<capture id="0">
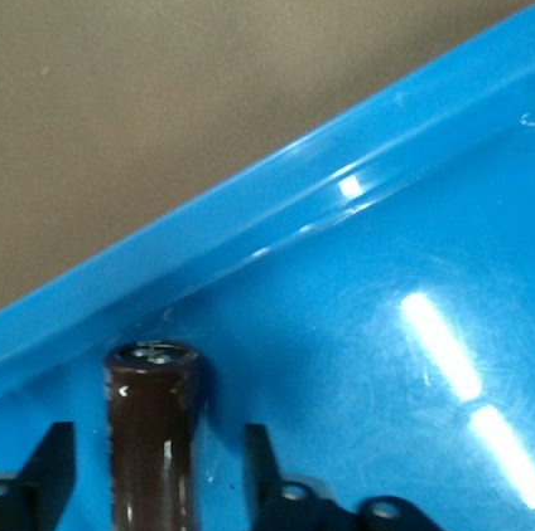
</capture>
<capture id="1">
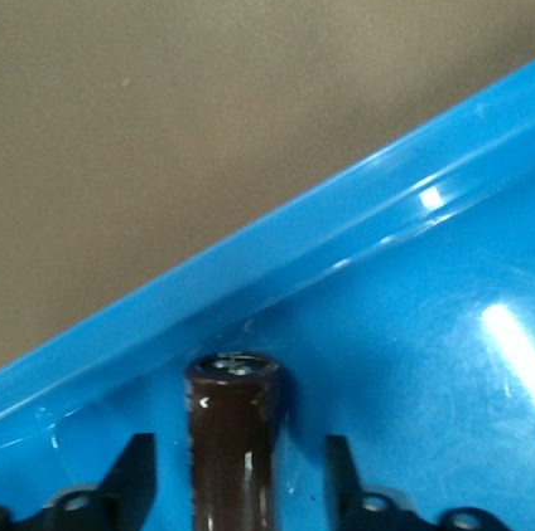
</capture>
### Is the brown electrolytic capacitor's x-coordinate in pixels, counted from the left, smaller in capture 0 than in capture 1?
Yes.

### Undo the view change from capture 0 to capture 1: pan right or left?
Right.

